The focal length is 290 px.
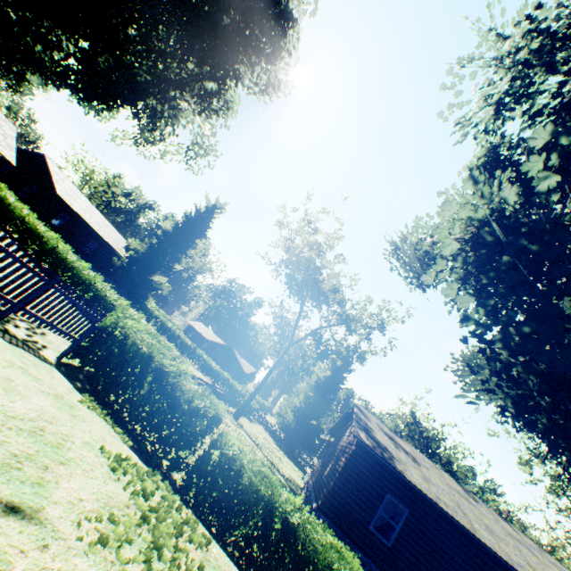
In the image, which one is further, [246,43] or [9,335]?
[246,43]

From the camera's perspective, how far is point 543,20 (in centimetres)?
859

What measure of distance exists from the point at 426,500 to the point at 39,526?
50.5 feet

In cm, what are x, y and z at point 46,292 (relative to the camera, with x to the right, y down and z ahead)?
(-607, 17, 726)

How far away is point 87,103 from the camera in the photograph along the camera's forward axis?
764 inches

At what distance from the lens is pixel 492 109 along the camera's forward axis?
10820 mm

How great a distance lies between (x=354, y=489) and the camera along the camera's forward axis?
12.9 meters

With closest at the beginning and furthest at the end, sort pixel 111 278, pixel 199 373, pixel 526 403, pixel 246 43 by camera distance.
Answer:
pixel 526 403, pixel 246 43, pixel 199 373, pixel 111 278

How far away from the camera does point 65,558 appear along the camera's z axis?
1.86m

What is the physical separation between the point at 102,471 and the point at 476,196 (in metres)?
9.98

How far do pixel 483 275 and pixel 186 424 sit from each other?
9.37m

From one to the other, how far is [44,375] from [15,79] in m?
42.1

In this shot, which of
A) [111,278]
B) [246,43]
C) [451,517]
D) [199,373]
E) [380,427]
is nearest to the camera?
[451,517]

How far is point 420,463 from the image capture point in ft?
50.6

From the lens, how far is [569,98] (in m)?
7.67

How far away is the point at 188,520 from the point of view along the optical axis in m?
3.85

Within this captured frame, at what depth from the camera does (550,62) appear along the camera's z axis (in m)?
9.55

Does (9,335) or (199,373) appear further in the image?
(199,373)

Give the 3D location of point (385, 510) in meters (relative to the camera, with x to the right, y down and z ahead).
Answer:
(7.17, 16.10, 20.41)

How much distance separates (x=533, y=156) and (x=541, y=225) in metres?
2.12

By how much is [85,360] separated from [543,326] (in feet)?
41.1

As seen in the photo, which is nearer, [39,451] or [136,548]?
[136,548]

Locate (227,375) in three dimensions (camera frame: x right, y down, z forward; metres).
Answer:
(-8.27, 12.69, 40.41)
